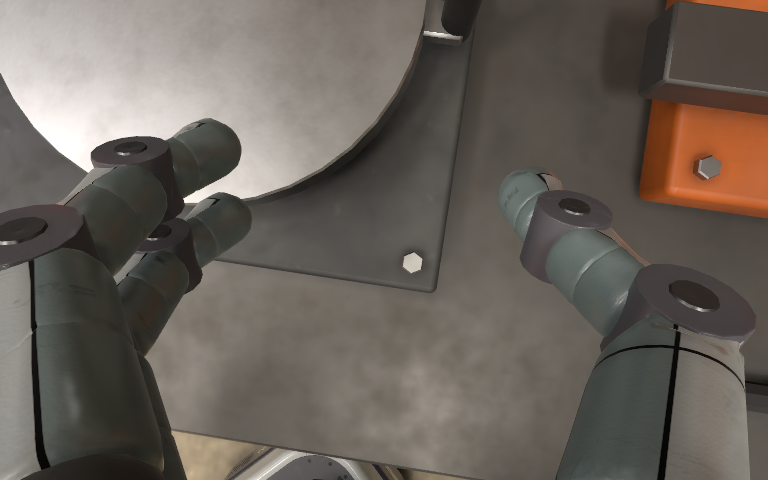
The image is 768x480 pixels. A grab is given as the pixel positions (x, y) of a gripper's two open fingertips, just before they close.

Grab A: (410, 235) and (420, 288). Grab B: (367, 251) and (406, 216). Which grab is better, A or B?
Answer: A

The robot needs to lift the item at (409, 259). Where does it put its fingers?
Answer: [[392, 280], [431, 245]]

